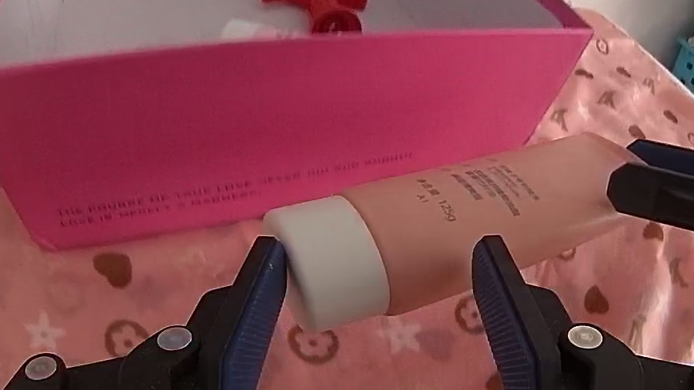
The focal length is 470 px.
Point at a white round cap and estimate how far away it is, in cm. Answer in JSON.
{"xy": [338, 270], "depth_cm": 11.8}
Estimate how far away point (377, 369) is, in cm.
18.3
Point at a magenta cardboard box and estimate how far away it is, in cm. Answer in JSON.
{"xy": [125, 114], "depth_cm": 14.9}
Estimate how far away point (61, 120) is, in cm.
13.7
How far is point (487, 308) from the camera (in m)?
0.10
